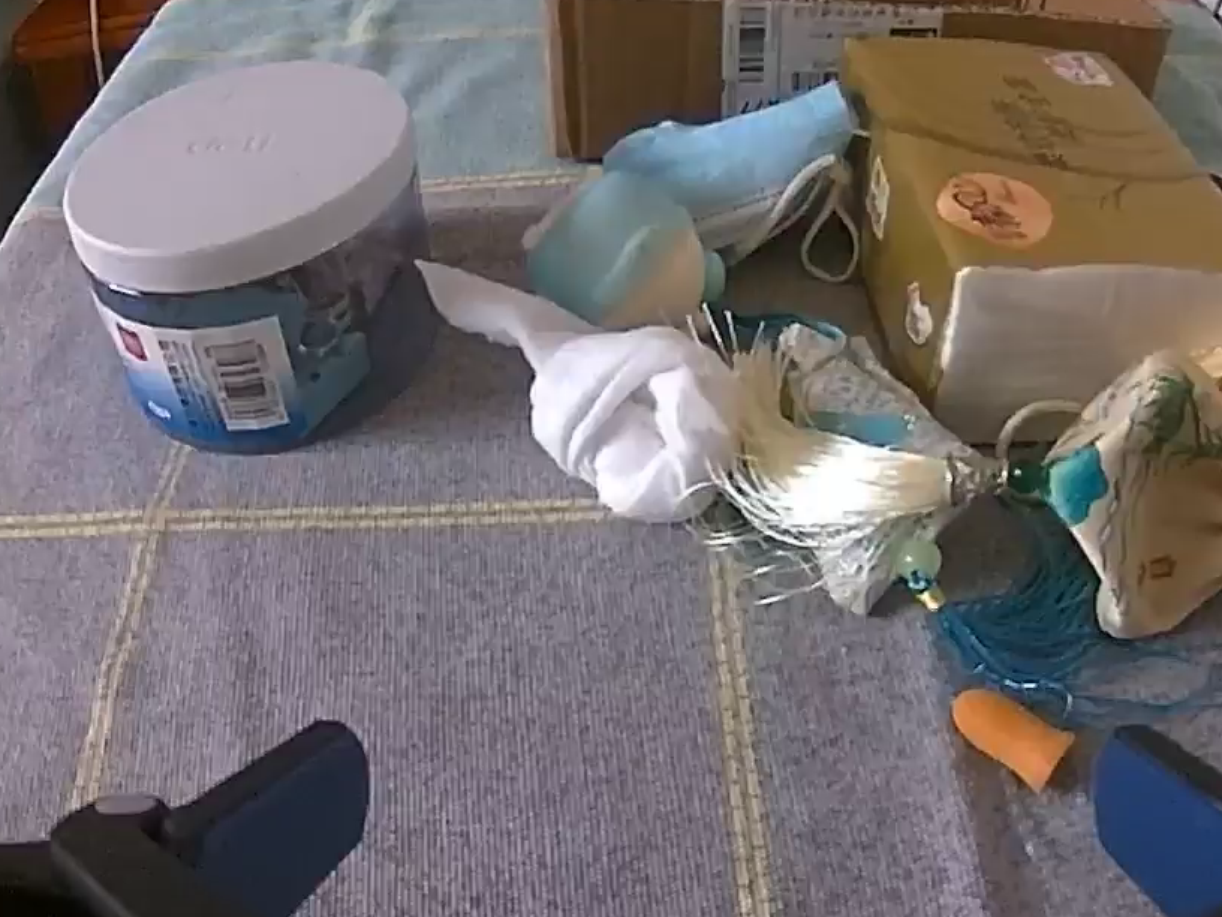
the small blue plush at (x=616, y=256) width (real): 45 mm.
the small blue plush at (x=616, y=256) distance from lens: 285 mm.
